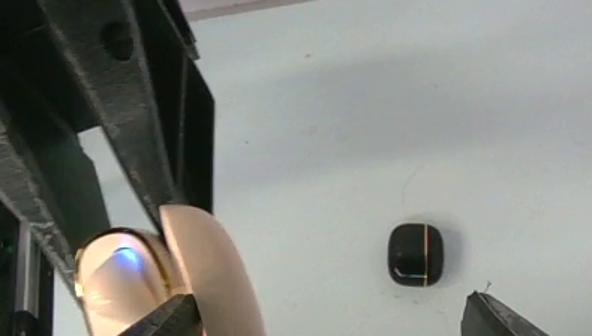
State how much farther from the camera the spot at pixel (430, 263) is than the spot at pixel (41, 111). Measure in centimeters. No need to be exact. Format: JSON
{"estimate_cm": 31}
How far are the spot at pixel (287, 108) and the spot at pixel (288, 39) from each other, in centimeters? No need to be exact. Format: JSON
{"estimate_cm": 9}
Next: the spot at pixel (288, 39) or the spot at pixel (33, 321), which is closer to the camera? Format: JSON
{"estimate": "spot at pixel (33, 321)"}
